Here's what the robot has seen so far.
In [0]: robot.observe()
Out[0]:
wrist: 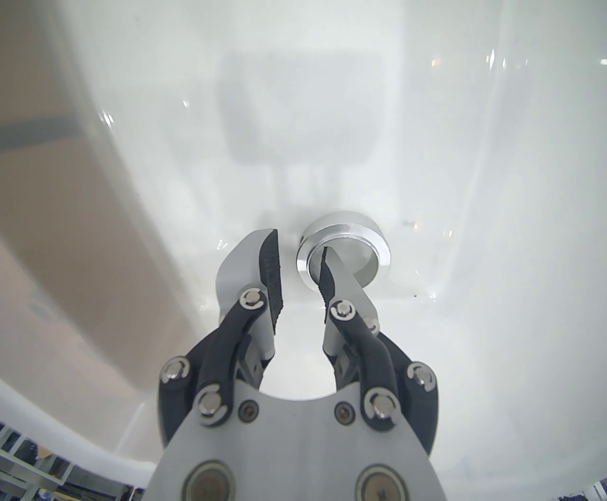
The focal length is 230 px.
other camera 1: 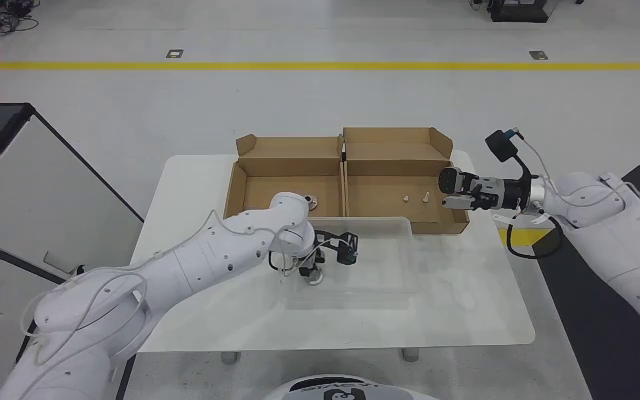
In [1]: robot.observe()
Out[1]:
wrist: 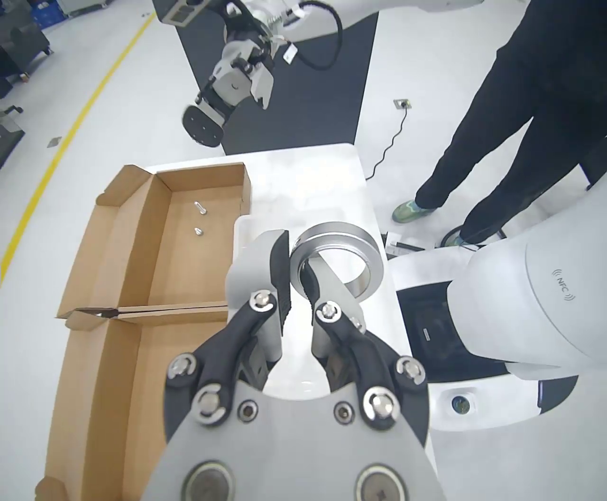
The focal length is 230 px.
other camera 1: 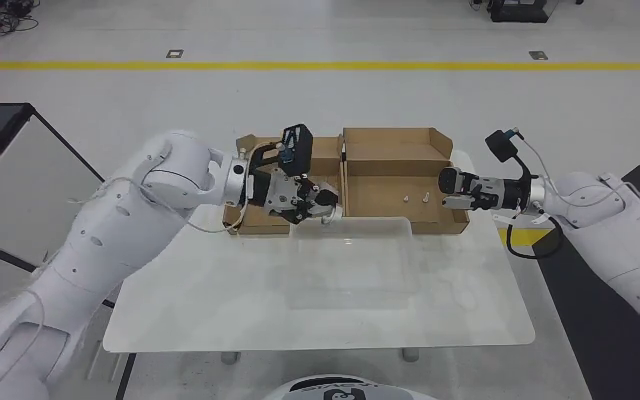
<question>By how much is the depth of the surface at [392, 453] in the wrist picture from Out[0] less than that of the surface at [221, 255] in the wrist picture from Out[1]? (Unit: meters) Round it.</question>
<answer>0.43</answer>
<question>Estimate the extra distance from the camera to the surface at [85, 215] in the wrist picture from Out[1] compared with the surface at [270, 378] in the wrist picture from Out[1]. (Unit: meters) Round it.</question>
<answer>1.08</answer>
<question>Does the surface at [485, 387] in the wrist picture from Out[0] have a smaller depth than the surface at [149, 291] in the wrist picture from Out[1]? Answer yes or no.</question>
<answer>Yes.</answer>
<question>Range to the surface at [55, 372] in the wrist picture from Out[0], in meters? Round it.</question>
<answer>0.08</answer>
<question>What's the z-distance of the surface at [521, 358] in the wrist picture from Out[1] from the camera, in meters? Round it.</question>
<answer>0.31</answer>
